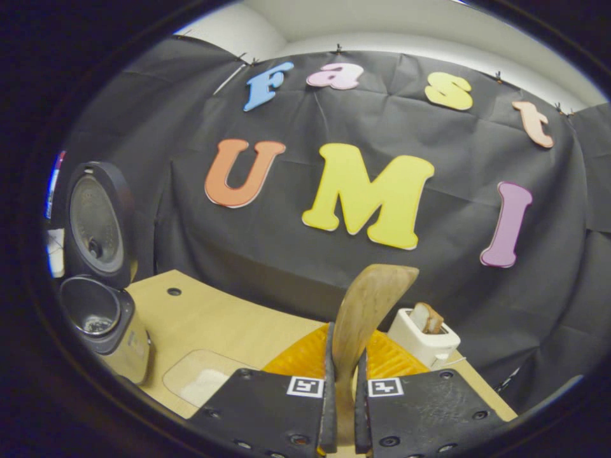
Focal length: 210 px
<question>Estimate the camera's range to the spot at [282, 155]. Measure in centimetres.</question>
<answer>71.1 centimetres</answer>
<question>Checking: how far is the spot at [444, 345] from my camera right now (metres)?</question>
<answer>0.310 metres</answer>
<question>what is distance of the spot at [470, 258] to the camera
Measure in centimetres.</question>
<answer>45.2 centimetres</answer>
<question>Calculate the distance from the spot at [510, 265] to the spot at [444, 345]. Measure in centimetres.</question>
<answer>36.9 centimetres</answer>
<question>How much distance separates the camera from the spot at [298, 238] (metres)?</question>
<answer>0.642 metres</answer>
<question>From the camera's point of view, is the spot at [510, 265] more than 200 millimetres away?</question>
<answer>yes</answer>
